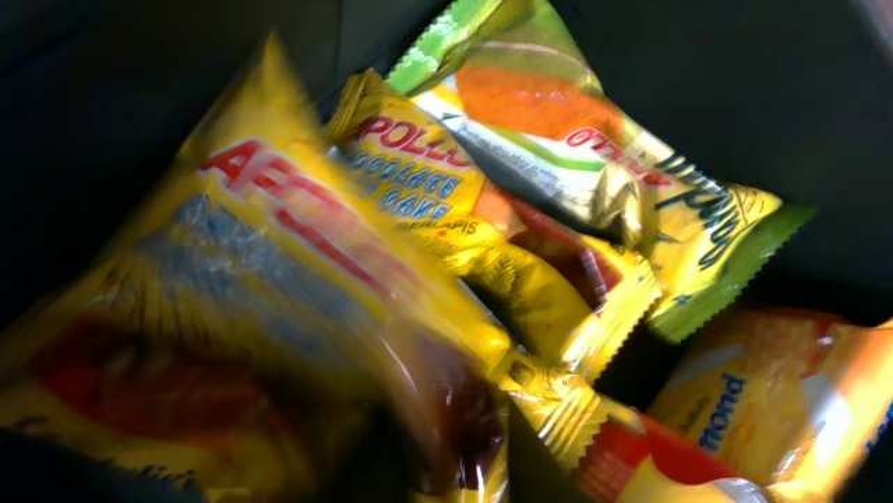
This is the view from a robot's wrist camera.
Should the green packet at pixel (x=494, y=71) go down or up in the frame in order to reach the yellow Apollo packet at pixel (x=572, y=287)?
Answer: Down.
What's the sideways direction that gets the gripper clear of the green packet at pixel (x=494, y=71)?
Answer: Left.
Hey, are your fingertips off to the left of the yellow Apollo packet at pixel (x=572, y=287)? (Y/N)
Answer: Y.
